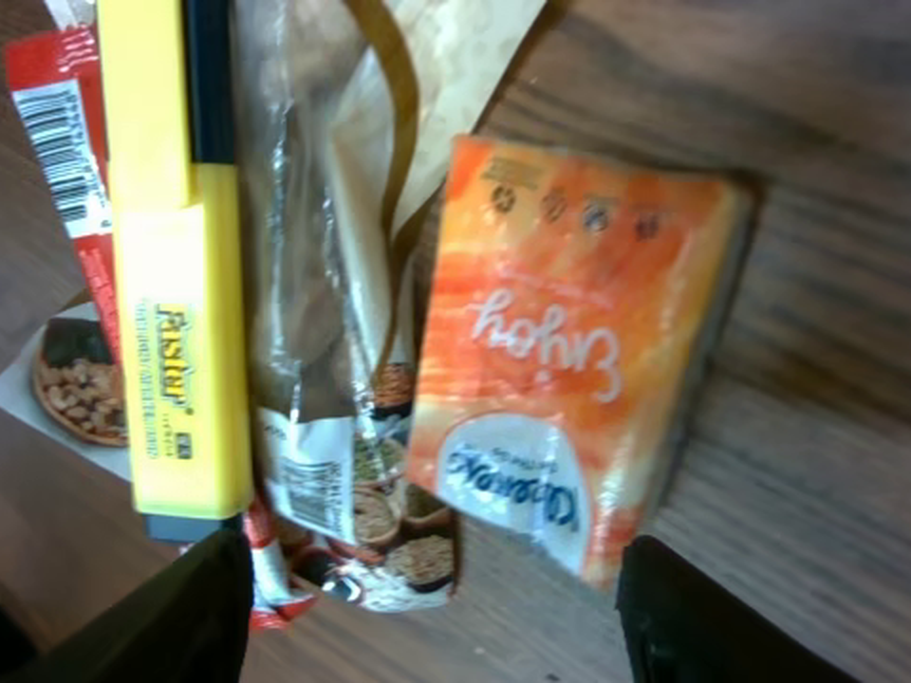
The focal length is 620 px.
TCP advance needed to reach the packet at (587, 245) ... 0.028 meters
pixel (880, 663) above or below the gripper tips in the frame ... below
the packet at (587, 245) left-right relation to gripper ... right
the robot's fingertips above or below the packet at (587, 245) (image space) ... below
